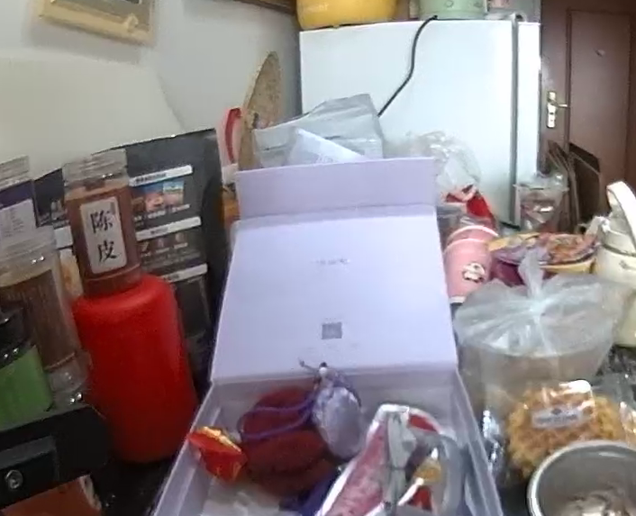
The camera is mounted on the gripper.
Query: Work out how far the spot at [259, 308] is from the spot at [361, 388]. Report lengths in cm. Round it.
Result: approx 13 centimeters
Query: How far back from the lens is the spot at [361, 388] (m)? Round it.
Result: 0.47 meters or so.
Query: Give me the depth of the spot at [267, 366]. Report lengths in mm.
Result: 489 millimeters.
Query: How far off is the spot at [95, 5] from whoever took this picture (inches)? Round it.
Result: Somewhere near 25 inches.
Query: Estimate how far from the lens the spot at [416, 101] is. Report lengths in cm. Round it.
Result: 112 centimeters, roughly.
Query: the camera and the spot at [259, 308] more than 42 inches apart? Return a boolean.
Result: false
